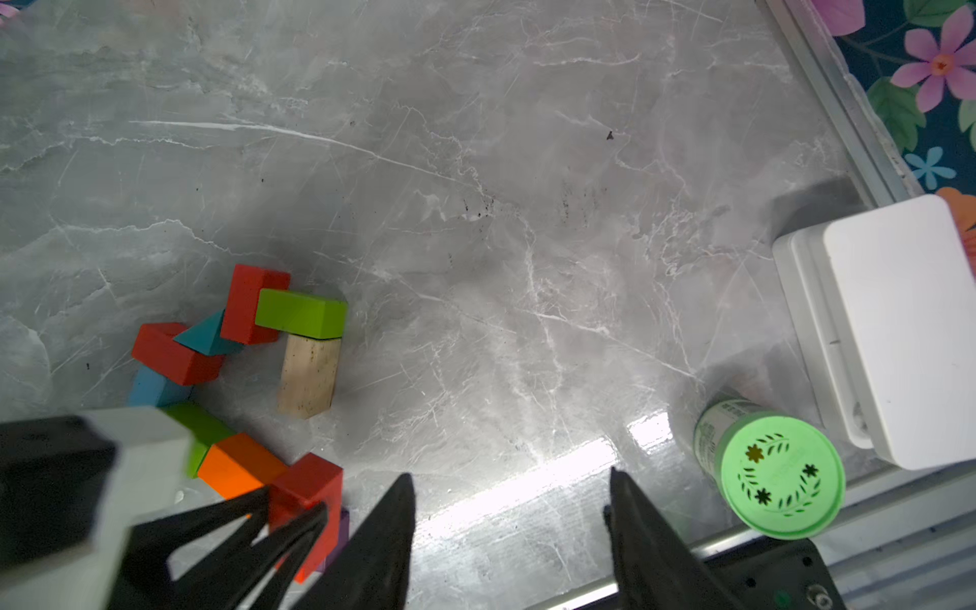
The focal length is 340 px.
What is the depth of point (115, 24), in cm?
35.5
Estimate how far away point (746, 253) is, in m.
0.256
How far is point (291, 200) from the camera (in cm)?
31.7
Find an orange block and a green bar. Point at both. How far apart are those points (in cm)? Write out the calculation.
Orange block: at (239, 466), depth ≈ 28.5 cm
Green bar: at (293, 312), depth ≈ 28.1 cm
Gap in the image plane ≈ 13.0 cm
Depth gap = 28.5 - 28.1 = 0.4 cm
Distance = √(gap in the image plane² + depth gap²) = √(13.0² + 0.4²) = 13.0 cm
